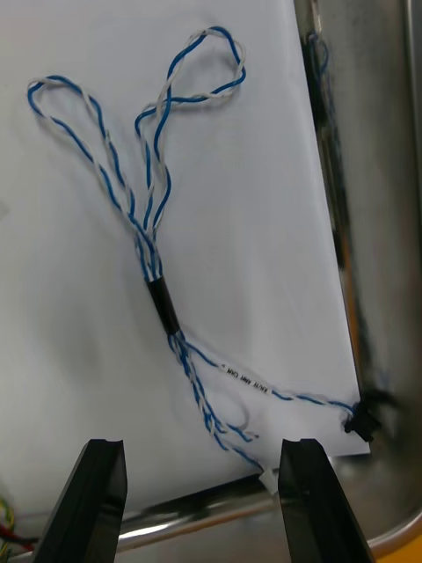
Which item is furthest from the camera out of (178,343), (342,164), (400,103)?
(178,343)

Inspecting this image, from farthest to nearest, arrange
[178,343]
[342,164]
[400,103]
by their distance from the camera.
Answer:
[178,343] > [342,164] > [400,103]

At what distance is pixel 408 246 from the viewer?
0.302 ft

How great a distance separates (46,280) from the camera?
111mm

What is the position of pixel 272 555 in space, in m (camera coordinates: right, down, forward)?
(0.026, 0.102, 0.128)

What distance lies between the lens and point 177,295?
0.384 feet

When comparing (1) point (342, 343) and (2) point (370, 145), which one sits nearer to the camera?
(2) point (370, 145)

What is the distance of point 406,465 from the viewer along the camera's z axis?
127mm

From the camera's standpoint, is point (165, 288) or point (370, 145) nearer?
point (370, 145)

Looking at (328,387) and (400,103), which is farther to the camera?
(328,387)

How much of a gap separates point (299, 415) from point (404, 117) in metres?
0.11

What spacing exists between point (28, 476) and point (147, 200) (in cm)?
11.6

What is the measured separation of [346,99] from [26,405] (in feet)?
0.47

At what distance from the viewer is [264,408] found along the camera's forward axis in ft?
0.44

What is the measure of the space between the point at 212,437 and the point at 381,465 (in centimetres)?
6.8

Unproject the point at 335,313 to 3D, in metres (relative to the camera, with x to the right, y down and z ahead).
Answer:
(0.048, 0.012, 0.126)

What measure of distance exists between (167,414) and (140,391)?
1.5cm

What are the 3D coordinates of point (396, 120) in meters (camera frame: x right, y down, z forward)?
(0.047, -0.039, 0.083)

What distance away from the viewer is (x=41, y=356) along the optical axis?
4.67 inches

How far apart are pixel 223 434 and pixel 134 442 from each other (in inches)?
1.38

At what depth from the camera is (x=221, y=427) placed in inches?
5.35

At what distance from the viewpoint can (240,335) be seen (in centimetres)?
12.4

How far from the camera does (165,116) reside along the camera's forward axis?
0.10m
